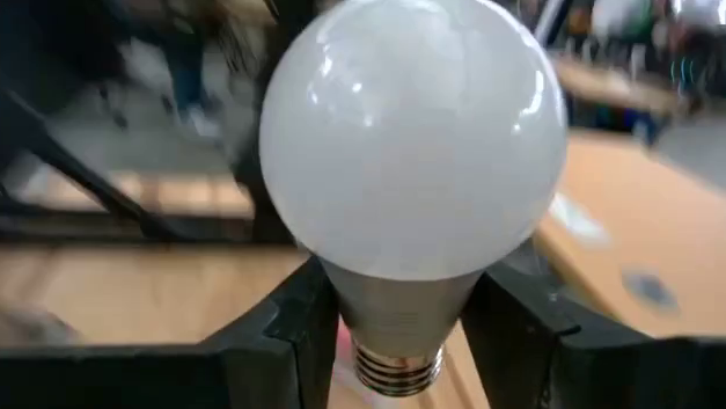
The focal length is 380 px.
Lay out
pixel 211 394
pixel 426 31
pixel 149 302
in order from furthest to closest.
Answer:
pixel 149 302 > pixel 426 31 > pixel 211 394

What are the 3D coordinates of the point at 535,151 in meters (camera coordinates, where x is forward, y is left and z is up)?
(0.060, -0.028, 0.009)

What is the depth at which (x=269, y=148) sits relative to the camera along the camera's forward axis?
2.65 inches

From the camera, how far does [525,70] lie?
6.0 cm

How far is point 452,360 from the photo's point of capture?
1.611 ft

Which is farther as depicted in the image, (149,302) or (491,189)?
(149,302)

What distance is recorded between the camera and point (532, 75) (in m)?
0.061

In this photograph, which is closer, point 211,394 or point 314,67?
point 211,394

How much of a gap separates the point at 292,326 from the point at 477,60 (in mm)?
52

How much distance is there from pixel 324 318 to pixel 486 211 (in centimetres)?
4.1

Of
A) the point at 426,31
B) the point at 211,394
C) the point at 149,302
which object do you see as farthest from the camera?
the point at 149,302

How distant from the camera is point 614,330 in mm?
61

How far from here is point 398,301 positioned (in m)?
0.072

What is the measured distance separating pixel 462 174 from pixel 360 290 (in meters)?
0.030

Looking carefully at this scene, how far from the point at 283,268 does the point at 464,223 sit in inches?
21.12

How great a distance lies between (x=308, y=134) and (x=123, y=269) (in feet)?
1.821

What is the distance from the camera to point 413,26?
0.191 feet

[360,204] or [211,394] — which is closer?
[211,394]

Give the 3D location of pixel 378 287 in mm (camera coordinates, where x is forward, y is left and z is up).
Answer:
(69, -3, -15)

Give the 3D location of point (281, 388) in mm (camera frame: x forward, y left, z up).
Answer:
(52, 11, -26)

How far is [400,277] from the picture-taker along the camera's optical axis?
0.212ft

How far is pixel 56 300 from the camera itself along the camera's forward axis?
1.458 ft

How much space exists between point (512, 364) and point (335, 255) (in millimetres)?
42
